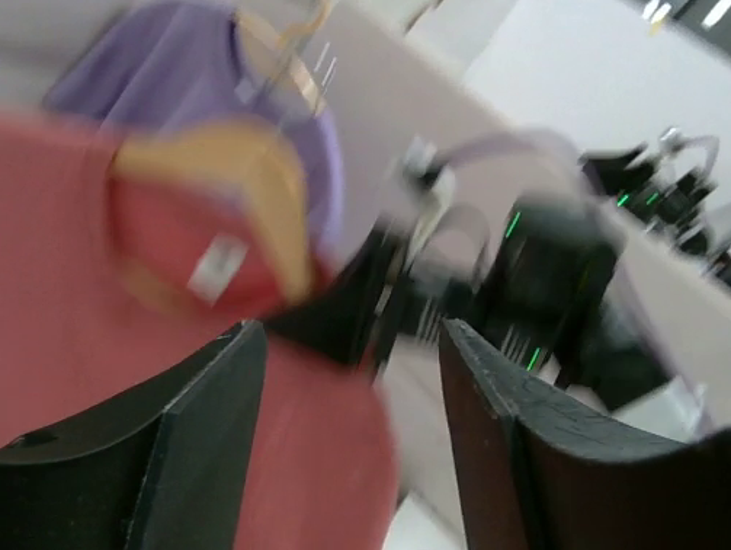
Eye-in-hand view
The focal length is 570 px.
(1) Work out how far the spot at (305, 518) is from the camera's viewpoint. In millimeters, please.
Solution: 402 mm.
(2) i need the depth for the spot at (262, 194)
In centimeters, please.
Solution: 38.1 cm.
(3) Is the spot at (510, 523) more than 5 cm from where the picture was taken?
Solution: Yes.
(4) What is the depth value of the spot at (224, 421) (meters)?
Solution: 0.115 m.
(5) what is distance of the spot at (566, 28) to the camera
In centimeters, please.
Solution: 182.0 cm.
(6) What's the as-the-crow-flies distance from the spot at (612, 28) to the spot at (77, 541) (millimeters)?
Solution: 2058 mm.
